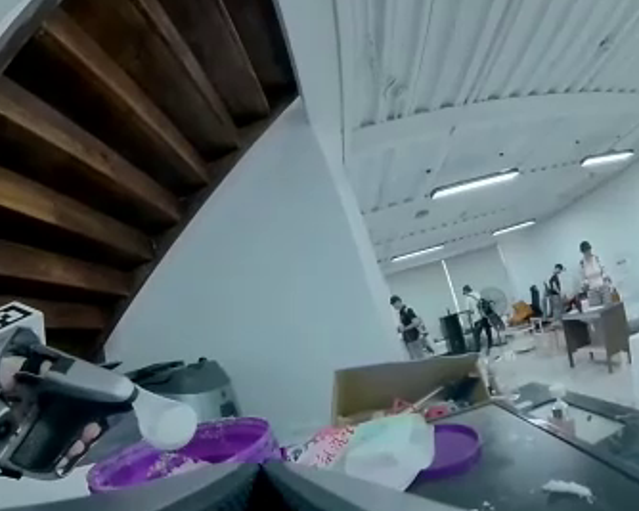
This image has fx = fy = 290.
depth check: the spot at pixel (454, 163) beyond the spot at pixel (498, 194)?
no
Which is further off, the spot at pixel (429, 121) or the spot at pixel (167, 224)?
the spot at pixel (429, 121)
Depth of the spot at pixel (368, 282) from the viewer? No need to be exact. Write numbers in words.
one hundred fifty-eight centimetres
What's the z-distance of the spot at pixel (291, 333) from the camera? No need to be exact. Write numbers in words.
one hundred fifty centimetres
I'd like the distance from the camera to the spot at pixel (528, 399). No need to be exact. Write numbers in words.
eighty-seven centimetres
If you measured straight from the spot at pixel (498, 194) to the spot at pixel (291, 333) with a ruler, what would you get? No need to be exact. Write numbers in words.
four hundred seventeen centimetres
how far away is the spot at pixel (429, 121) from the spot at pixel (368, 282)
No need to be exact. Write numbers in words.
one hundred seventy-one centimetres
